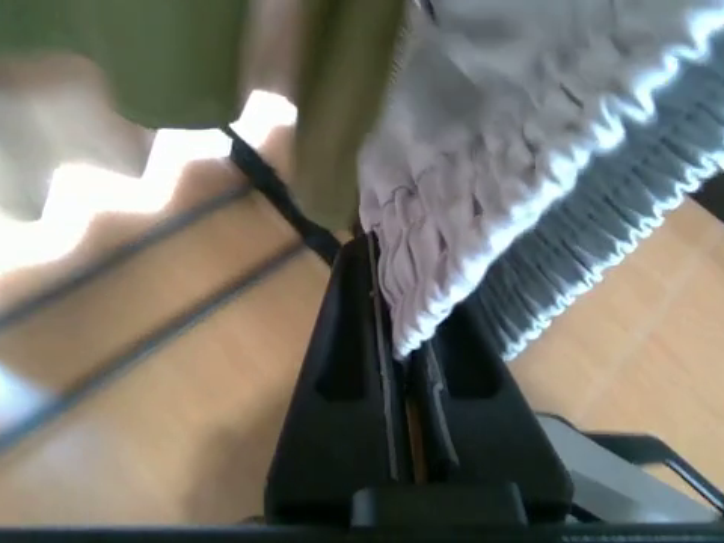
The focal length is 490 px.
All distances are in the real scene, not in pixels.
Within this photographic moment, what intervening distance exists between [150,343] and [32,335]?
0.169 m

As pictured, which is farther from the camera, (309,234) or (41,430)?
(309,234)

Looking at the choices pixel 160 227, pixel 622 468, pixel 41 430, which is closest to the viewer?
pixel 622 468

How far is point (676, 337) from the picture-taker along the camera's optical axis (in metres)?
0.932

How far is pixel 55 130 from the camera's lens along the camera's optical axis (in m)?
0.671

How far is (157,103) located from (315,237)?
482 millimetres

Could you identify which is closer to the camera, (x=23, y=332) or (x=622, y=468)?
(x=622, y=468)

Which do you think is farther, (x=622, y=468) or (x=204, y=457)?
(x=204, y=457)

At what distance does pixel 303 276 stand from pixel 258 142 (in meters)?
0.274

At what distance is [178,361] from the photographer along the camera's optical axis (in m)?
0.755

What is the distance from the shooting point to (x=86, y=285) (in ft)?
2.531

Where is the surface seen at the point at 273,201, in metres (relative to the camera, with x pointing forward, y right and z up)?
(0.913, -0.166, 0.132)

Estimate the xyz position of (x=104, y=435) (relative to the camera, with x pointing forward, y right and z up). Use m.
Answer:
(0.688, -0.367, -0.233)

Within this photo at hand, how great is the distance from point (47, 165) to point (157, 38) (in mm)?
425

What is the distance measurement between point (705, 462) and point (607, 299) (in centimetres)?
30.5

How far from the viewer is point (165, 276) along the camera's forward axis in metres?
0.811

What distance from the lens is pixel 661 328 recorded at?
0.933 metres

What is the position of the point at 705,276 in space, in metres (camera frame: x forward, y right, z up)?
(1.022, 0.700, -0.010)

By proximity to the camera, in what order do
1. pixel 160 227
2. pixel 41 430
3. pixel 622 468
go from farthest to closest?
pixel 160 227, pixel 41 430, pixel 622 468

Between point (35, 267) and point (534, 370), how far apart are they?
82.8 centimetres

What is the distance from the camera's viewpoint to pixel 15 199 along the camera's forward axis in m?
0.690

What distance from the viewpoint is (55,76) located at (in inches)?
24.47

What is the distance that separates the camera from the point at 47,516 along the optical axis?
2.065ft
